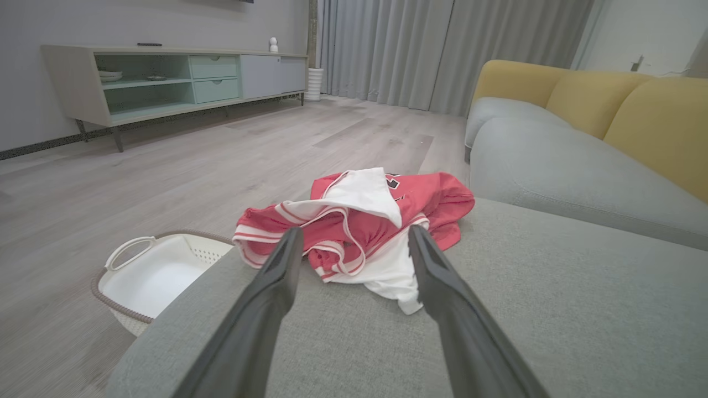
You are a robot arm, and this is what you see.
Query: The spot at pixel (383, 278) and the spot at pixel (66, 175): which of them is farther from the lens? Answer in JSON.
Result: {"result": "spot at pixel (66, 175)"}
Query: How far is the spot at pixel (79, 315) from where the picture was taken (inches)? A rough figure will do. Answer in JSON.
Result: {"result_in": 24}
Query: How far back from the lens is the spot at pixel (239, 135) (inches)? A rough figure will do. Answer in JSON.
Result: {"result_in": 72}
Query: Could you estimate how far the spot at pixel (212, 244) is from the camera (inches)? A rough figure will do. Answer in JSON.
Result: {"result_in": 26}
